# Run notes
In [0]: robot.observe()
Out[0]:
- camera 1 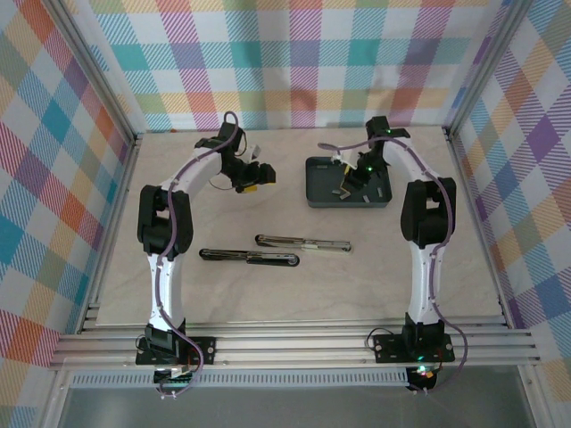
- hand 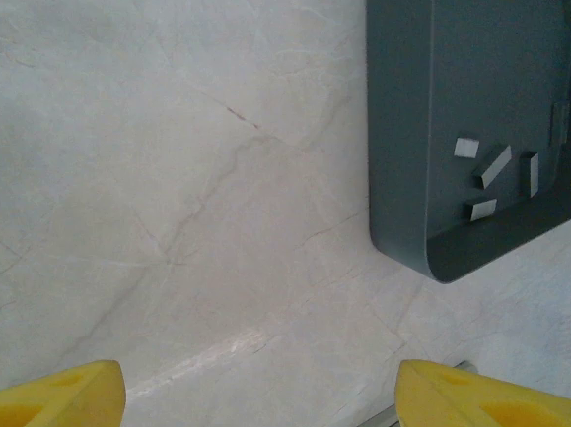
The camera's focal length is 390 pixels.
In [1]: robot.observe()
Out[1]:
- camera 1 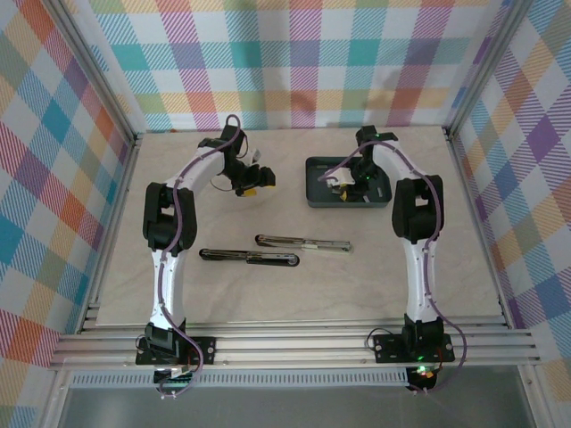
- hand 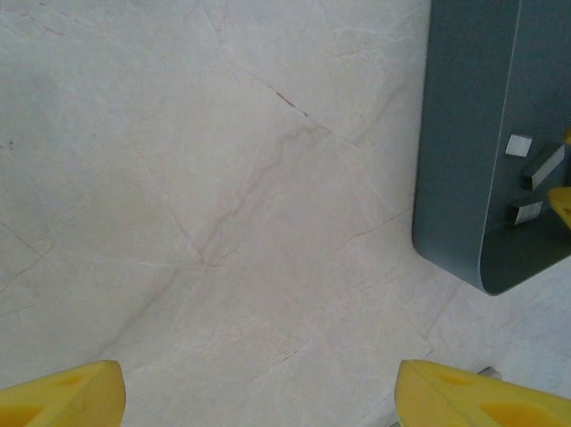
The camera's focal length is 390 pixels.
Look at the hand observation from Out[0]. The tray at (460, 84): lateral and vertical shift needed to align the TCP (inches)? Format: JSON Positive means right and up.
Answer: {"right_in": 5.1, "up_in": 2.0}
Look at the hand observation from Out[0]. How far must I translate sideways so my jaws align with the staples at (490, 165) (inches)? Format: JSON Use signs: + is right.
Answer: {"right_in": 6.5}
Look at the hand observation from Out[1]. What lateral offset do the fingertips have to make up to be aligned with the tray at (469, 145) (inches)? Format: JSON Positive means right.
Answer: {"right_in": 3.6}
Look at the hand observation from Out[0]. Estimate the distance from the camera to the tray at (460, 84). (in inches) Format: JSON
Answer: {"answer_in": 9.6}
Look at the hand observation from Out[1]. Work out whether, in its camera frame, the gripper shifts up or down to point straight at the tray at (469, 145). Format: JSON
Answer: {"answer": "up"}
